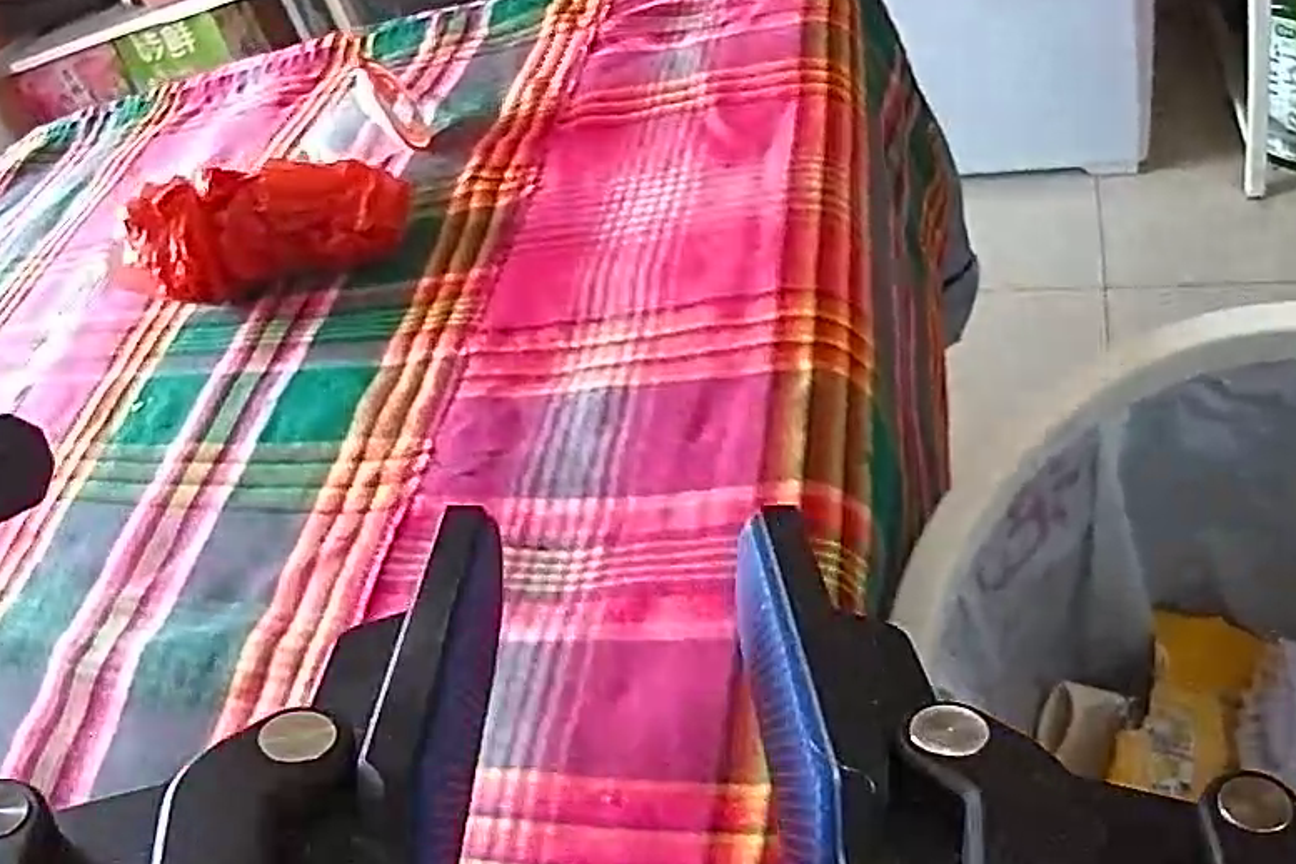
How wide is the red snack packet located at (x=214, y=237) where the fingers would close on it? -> 4.1 cm
